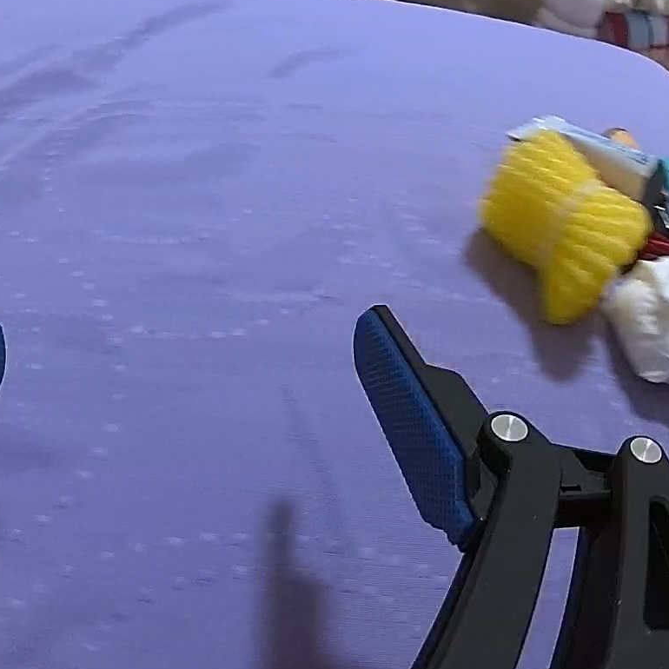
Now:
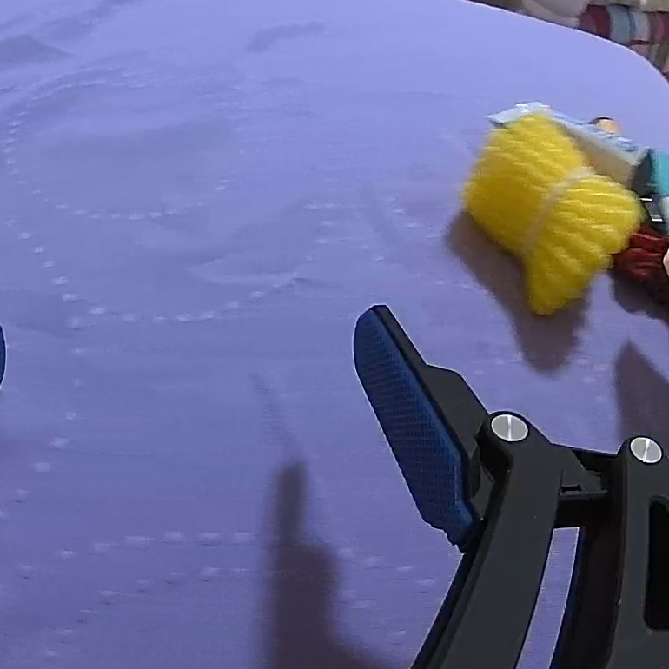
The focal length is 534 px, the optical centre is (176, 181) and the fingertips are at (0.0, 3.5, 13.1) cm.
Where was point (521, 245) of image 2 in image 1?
[535, 258]
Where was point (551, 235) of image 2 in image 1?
[562, 248]
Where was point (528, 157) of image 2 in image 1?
[539, 173]
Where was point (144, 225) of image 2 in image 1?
[177, 249]
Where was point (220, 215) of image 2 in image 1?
[248, 238]
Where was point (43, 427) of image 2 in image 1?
[83, 438]
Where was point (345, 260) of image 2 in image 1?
[367, 277]
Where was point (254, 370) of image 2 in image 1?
[282, 382]
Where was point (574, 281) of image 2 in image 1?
[586, 291]
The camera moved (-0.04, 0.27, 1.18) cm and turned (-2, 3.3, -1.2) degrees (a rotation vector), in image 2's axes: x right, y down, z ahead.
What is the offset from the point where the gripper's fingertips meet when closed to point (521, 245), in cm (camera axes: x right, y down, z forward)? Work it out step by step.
Match in image 1: (535, 258)
Lens distortion: too large to triangulate
Estimated depth ≈ 16.6 cm
Right of the camera ≈ 12.7 cm
Down from the camera ≈ 2.4 cm
Offset = (right, down, depth) - fingertips = (12.7, 2.4, 16.6) - (0.0, 3.5, 13.1) = (12.7, -1.1, 3.5) cm
Between the fingers? no
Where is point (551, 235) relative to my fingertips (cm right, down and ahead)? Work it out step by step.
Match in image 1: (562, 248)
Lens distortion: too large to triangulate
Estimated depth ≈ 15.1 cm
Right of the camera ≈ 13.0 cm
Down from the camera ≈ 1.9 cm
Offset = (right, down, depth) - fingertips = (13.0, 1.9, 15.1) - (0.0, 3.5, 13.1) = (13.0, -1.6, 2.0) cm
Between the fingers? no
